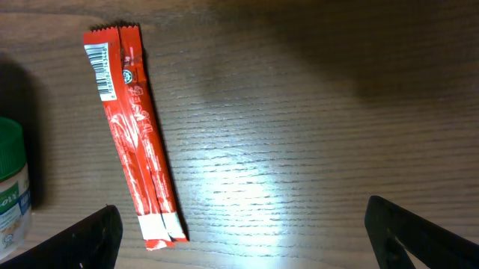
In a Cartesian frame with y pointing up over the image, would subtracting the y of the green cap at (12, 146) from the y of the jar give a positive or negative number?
negative
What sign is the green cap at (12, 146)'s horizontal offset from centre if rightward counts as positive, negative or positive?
negative
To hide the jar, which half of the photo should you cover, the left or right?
left
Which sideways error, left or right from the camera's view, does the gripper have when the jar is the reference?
right
